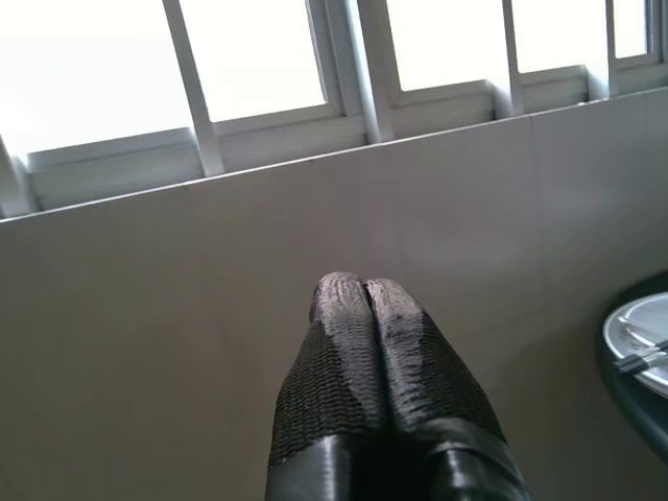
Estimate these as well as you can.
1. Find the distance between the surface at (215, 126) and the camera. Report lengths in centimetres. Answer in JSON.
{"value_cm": 41.7}
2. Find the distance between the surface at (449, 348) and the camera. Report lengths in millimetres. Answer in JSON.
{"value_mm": 71}
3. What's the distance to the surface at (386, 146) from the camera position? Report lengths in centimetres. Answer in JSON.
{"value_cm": 40.0}
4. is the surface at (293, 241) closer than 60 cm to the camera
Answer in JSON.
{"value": true}
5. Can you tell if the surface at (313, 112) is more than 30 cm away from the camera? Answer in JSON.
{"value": true}
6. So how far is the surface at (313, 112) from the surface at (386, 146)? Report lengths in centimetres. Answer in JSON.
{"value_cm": 10.4}
